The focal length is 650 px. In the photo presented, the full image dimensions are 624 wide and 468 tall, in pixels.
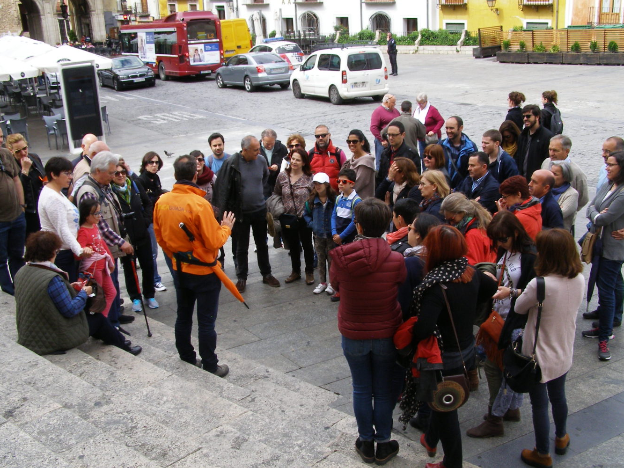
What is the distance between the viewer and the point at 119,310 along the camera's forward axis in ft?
21.8

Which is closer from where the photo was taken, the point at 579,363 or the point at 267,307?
the point at 579,363

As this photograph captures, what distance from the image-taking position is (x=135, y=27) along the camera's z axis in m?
32.8

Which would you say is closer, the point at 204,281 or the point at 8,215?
the point at 204,281

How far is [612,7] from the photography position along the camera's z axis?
30.3 meters

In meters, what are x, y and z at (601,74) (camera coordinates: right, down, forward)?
(10.58, -5.83, 23.71)

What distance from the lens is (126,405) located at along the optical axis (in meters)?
4.29

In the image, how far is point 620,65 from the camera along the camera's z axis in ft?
85.5

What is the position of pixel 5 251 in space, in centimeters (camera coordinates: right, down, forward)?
(-311, 18, 665)

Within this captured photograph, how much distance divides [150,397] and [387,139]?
4.60 metres

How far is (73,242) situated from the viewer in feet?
18.3

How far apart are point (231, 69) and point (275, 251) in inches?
685

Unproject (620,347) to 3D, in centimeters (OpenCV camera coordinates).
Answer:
(269, 99, 564)

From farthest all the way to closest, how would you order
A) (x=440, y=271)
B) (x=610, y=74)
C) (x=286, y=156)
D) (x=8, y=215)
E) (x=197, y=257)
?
(x=610, y=74) → (x=286, y=156) → (x=8, y=215) → (x=197, y=257) → (x=440, y=271)

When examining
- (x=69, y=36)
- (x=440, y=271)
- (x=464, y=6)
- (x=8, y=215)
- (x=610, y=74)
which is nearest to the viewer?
(x=440, y=271)

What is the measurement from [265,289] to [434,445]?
12.6 ft

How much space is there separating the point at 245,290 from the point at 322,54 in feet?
49.6

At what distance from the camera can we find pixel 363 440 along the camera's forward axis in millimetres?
3966

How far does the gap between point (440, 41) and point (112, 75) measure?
17.8 meters

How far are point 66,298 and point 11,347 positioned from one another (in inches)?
25.5

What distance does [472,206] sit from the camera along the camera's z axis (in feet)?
16.3

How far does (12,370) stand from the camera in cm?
464

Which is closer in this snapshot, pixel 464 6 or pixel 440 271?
pixel 440 271
